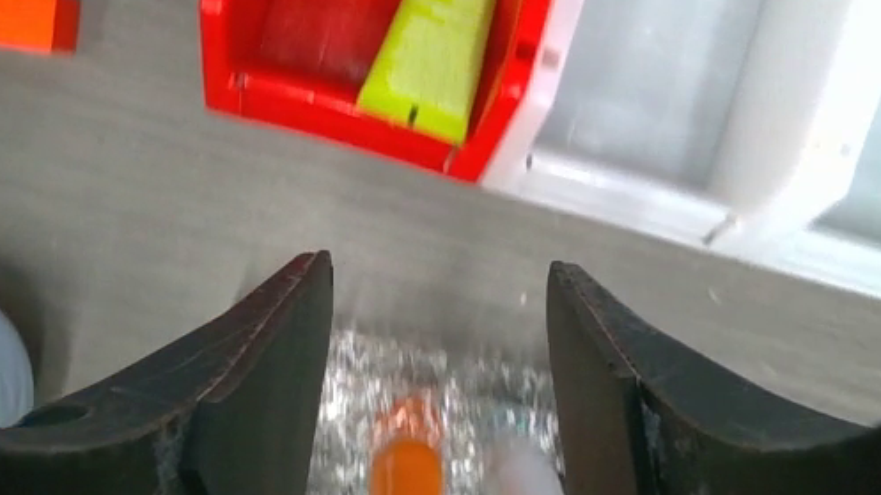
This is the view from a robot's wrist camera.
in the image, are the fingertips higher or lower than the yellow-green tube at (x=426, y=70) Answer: The fingertips are lower in the image.
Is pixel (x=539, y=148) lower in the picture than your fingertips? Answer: No.
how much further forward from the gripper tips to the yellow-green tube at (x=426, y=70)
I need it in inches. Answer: Around 6.0 inches forward.
